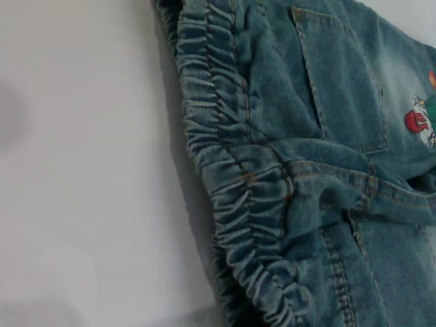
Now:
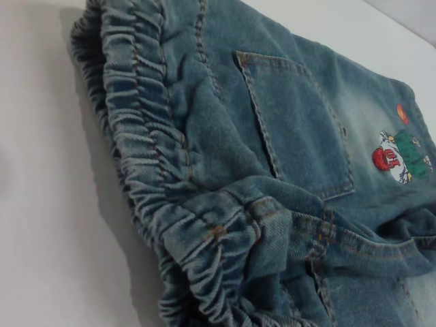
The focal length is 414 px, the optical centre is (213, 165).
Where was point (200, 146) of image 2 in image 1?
[261, 91]
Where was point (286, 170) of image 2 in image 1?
[329, 124]
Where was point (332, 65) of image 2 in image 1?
[374, 26]
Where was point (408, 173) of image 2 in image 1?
[435, 137]
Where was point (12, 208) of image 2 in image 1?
[109, 134]
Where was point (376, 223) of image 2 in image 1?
[407, 176]
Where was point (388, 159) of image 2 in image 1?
[418, 122]
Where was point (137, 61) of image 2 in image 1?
[209, 10]
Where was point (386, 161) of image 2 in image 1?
[417, 123]
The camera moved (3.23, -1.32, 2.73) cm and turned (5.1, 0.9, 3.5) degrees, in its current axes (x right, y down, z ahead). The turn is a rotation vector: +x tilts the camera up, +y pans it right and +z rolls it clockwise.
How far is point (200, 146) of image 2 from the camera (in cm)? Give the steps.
Same point in image 1: (261, 91)
Lens distortion: small
Without the rotation = (261, 91) rotated by (-5.1, -0.9, -3.5) degrees = (250, 126)
Disparity in x = 250 − 200 = 50 px
Pixels from centre = 250 − 213 = 37 px
Depth = (focal length × move right − pixels from centre × move ahead) / disparity = (414 × 3.23 − 37 × 2.73) / 50 = (1337.22 − 101.01) / 50 = 1236.21 / 50 = 24.7 cm
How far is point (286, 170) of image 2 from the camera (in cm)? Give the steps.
Same point in image 1: (329, 124)
Lens distortion: small
Without the rotation = (329, 124) rotated by (-5.1, -0.9, -3.5) degrees = (320, 154)
Disparity in x = 320 − 286 = 34 px
Pixels from centre = 320 − 213 = 107 px
Depth = (focal length × move right − pixels from centre × move ahead) / disparity = (414 × 3.23 − 107 × 2.73) / 34 = (1337.22 − 292.11) / 34 = 1045.11 / 34 = 30.7 cm
